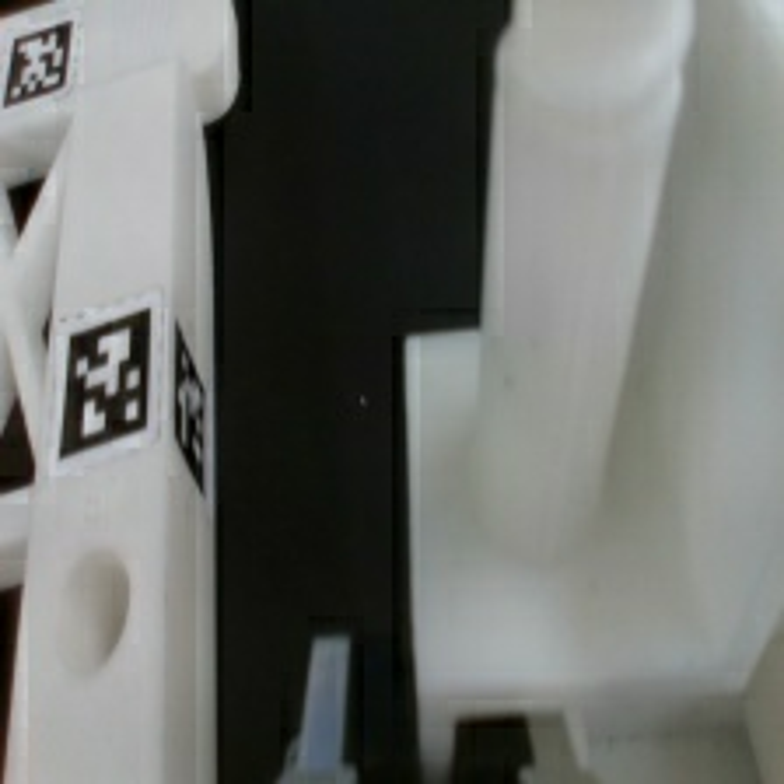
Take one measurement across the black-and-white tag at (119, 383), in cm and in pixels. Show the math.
True span ≈ 2.5 cm
Edge pixels: (56, 381), (157, 385)
Span in the image = √((157 - 56)² + (385 - 381)²) = 101 px
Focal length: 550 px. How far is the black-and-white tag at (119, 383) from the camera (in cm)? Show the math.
Distance = focal length × true span / span in the image = 550 × 2.5 / 101 = 13.6 cm
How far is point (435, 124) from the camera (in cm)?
19.1
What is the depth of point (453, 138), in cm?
18.8
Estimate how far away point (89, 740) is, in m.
0.10
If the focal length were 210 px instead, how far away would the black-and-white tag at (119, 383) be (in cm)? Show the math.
Distance = focal length × true span / span in the image = 210 × 2.5 / 101 = 5.2 cm
